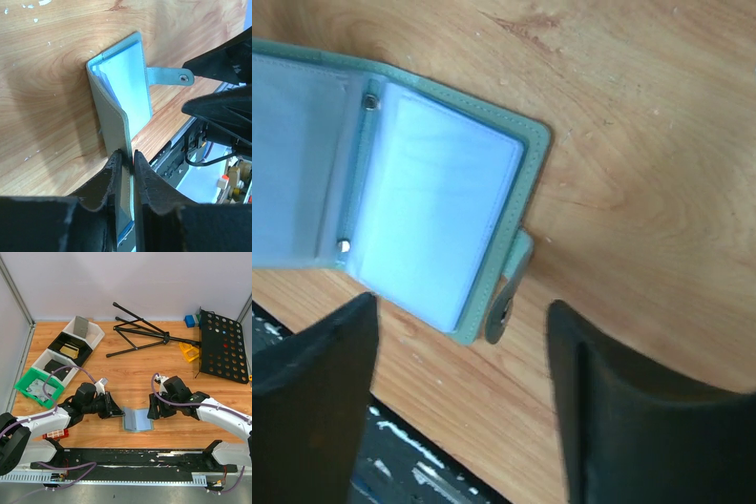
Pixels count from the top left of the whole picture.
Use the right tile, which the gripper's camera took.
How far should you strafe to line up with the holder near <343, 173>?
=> That's 5.3 cm to the left.
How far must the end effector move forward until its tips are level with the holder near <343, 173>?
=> About 6.8 cm.
